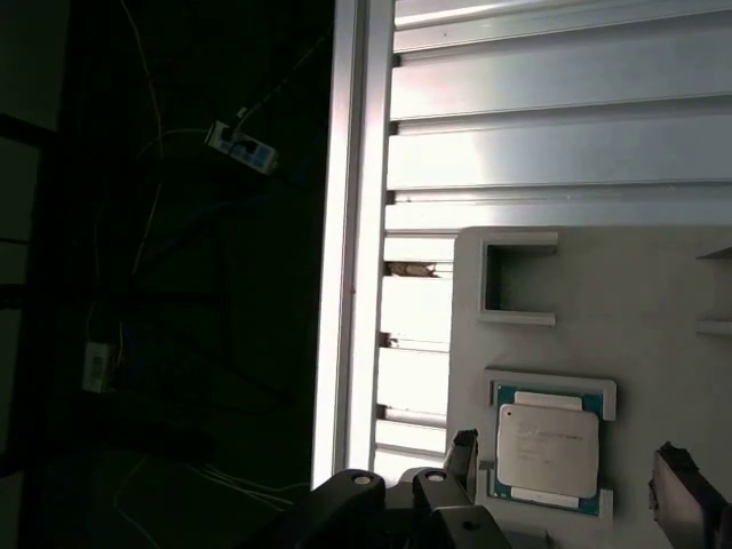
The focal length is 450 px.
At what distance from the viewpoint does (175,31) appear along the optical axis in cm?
128.7

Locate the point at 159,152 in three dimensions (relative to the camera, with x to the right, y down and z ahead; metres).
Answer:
(-0.582, -0.372, 1.284)

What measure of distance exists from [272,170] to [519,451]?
1.08 m

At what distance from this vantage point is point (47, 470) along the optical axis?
4.497 feet

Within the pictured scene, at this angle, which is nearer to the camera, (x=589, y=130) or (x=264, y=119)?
(x=589, y=130)

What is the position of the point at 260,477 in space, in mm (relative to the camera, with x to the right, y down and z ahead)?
(-264, 495, 1149)

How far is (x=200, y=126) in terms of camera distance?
1243 mm

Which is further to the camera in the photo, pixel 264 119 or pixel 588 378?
pixel 264 119

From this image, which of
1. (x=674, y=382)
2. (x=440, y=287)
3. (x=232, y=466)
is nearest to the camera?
(x=674, y=382)

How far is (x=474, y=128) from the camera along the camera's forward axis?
0.22 meters

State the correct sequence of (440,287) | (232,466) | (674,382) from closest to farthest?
(674,382) < (440,287) < (232,466)

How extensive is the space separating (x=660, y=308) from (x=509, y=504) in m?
0.10

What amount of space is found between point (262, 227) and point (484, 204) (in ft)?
3.33

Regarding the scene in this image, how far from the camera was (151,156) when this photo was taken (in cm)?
129.3

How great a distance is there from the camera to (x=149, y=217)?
1.29 metres

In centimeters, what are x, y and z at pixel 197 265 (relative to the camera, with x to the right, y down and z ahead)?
(-45.2, -4.7, 123.0)

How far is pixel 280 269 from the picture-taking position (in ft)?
3.77

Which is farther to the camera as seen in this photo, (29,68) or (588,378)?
(29,68)

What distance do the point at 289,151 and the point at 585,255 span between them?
1.05 metres

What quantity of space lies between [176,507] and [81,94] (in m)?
1.26

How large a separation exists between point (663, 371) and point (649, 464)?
38 mm

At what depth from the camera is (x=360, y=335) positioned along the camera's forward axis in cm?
22.5

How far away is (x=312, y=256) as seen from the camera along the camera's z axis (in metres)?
1.12
